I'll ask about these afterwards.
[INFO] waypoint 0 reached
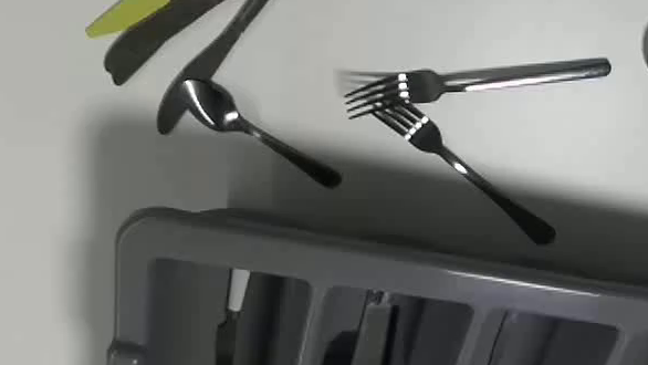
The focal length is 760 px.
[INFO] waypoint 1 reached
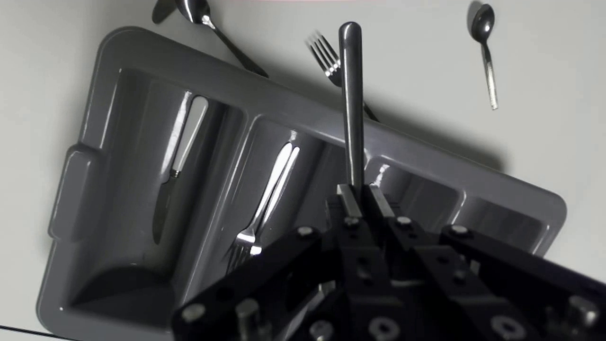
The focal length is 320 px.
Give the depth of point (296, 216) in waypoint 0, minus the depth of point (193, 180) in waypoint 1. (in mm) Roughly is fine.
235

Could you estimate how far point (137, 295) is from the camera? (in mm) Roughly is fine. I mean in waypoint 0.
563

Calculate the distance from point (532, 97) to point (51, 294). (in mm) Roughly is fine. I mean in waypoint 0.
436

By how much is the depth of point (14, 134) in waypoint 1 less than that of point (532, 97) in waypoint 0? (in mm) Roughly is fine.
207

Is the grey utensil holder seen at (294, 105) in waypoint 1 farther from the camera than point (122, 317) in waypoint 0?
No

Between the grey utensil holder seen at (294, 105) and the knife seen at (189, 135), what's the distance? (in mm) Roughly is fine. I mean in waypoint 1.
155

